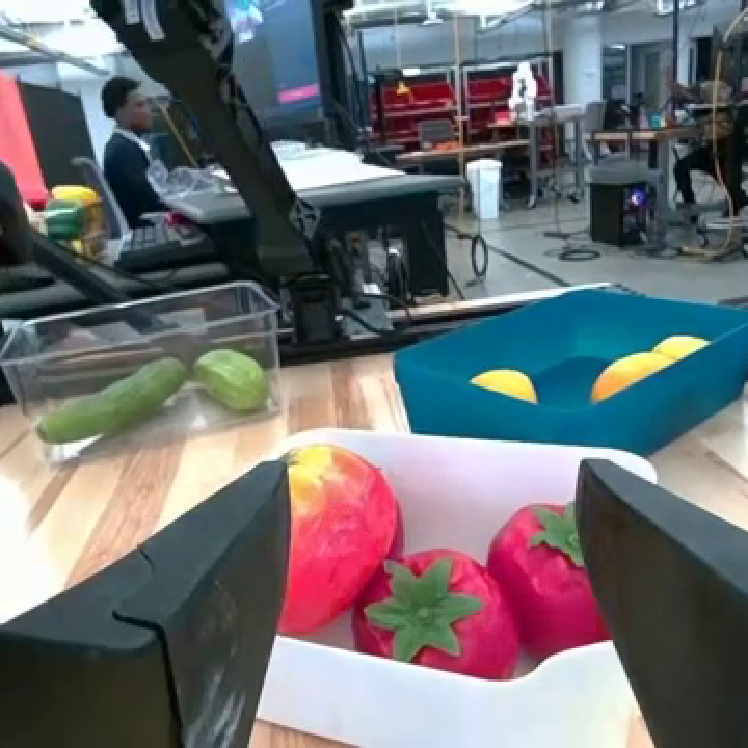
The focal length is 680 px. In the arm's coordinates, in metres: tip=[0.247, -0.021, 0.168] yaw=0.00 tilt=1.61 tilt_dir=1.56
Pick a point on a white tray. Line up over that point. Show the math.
White tray: pixel (360, 699)
Spot straight below the gripper: below the image
Offset right in the image ≈ -0.027 m
Offset up in the image ≈ 0.107 m
Image right, in the arm's axes = (cos(yaw), sin(yaw)) = (cos(0.00), sin(0.00)) = (1.000, 0.000)
Image up, in the arm's axes = (-sin(yaw), cos(yaw)) = (0.000, 1.000)
Move = offset right × image right + offset up × image up = -0.027 × (1.000, 0.000) + 0.107 × (0.000, 1.000) = (-0.027, 0.107) m
Target = tip + move = (0.247, -0.021) + (-0.027, 0.107) = (0.220, 0.086) m
Distance to move = √((-0.027)² + 0.107²) = 0.110 m
Lined up before the move (within 0.02 m)? 0.110 ≥ 0.02, so no
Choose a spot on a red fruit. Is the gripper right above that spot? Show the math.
Red fruit: pixel (435, 622)
Spot straight below the gripper: below the image
Offset right in the image ≈ 0.004 m
Offset up in the image ≈ 0.124 m
Image right, in the arm's axes = (cos(yaw), sin(yaw)) = (cos(0.00), sin(0.00)) = (1.000, 0.000)
Image up, in the arm's axes = (-sin(yaw), cos(yaw)) = (0.000, 1.000)
Move = offset right × image right + offset up × image up = 0.004 × (1.000, 0.000) + 0.124 × (0.000, 1.000) = (0.004, 0.124) m
Target = tip + move = (0.247, -0.021) + (0.004, 0.124) = (0.251, 0.103) m
Distance to move = √(0.004² + 0.124²) = 0.124 m
Lined up (within 0.02 m)? 0.124 ≥ 0.02, so no
